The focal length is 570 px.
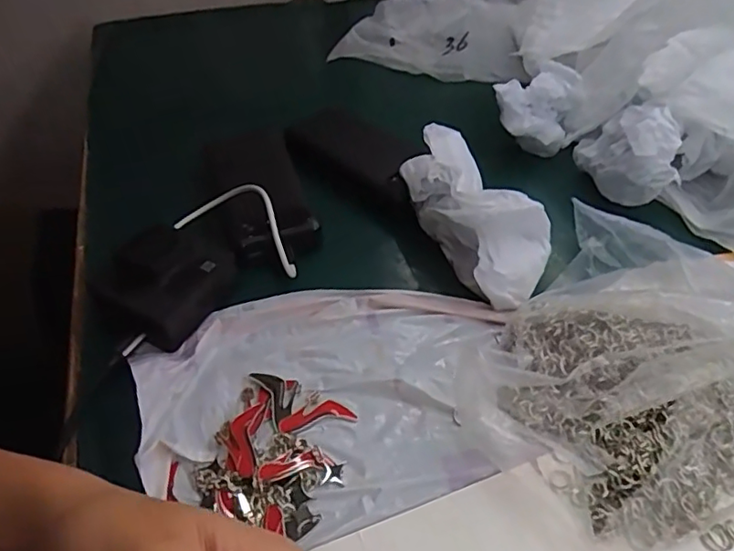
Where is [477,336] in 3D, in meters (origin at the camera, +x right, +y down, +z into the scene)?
(0.075, 0.041, 0.385)

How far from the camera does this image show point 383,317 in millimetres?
398

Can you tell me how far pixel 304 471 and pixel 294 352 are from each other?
0.276ft

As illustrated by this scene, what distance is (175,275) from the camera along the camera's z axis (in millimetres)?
389

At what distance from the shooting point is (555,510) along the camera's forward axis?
30.5 cm

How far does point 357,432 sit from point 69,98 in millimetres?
859

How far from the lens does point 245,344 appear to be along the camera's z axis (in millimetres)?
390

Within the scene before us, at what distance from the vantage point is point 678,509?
29.6 cm

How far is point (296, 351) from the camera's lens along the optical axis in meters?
0.38

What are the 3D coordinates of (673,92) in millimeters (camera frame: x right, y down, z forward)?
(242, -145, 448)

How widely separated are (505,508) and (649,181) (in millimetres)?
284

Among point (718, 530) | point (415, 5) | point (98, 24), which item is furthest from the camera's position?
point (98, 24)

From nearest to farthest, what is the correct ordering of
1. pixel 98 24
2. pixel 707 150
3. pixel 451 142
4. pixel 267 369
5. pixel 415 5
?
pixel 267 369 → pixel 451 142 → pixel 707 150 → pixel 415 5 → pixel 98 24

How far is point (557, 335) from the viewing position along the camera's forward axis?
36.6 centimetres

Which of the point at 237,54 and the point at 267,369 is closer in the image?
the point at 267,369

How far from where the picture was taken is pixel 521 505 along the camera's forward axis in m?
0.31

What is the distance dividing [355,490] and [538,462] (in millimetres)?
106

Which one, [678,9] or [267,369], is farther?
[678,9]

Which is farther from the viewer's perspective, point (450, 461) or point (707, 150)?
point (707, 150)

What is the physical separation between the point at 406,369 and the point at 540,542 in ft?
0.41

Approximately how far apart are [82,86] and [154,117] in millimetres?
120

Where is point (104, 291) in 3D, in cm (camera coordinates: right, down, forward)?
(-17.5, 1.1, 37.6)

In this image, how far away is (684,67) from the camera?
44.4 centimetres
